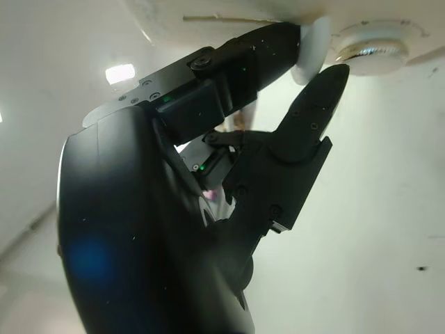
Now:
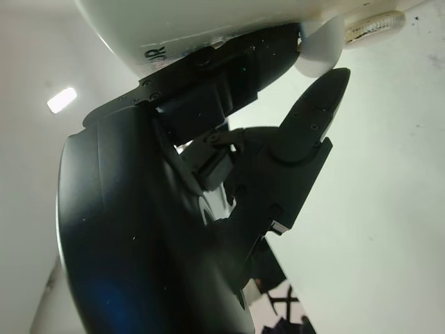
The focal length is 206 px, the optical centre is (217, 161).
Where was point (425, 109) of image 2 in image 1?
[420, 165]
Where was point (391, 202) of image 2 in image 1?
[361, 262]
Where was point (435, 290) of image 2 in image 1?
out of view
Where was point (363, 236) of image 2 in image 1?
[325, 294]
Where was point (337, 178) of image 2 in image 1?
[321, 222]
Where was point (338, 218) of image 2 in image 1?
[310, 267]
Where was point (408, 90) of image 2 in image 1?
[409, 141]
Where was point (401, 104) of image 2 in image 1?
[398, 155]
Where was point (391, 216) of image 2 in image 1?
[357, 278]
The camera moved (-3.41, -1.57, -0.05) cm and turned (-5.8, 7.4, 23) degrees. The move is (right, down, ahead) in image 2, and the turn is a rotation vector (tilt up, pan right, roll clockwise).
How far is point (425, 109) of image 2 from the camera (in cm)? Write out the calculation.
In image 1: (420, 165)
Lens distortion: too large to triangulate
Estimated depth ~ 10.3 cm
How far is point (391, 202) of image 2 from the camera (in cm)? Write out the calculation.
In image 1: (361, 262)
Lens distortion: small
With the camera's turn undone = (361, 262) rotated by (5.8, -7.4, -23) degrees = (342, 179)
Parallax in x = 342 - 391 = -49 px
Pixels from centre = 342 - 217 = 125 px
Depth = (focal length * move right - pixels from centre * move ahead) / parallax = (206 * (-3.41) - 125 * (-0.05)) / (-49) = (-702.46 - (-6.25)) / (-49) = -696.21 / (-49) = 14.2 cm
